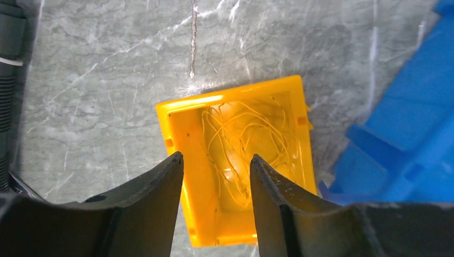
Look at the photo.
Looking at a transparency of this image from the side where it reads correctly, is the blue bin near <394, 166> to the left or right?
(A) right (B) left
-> (A) right
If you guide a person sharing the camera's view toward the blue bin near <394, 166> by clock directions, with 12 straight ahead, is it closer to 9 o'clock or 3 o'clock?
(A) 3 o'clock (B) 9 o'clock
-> (A) 3 o'clock
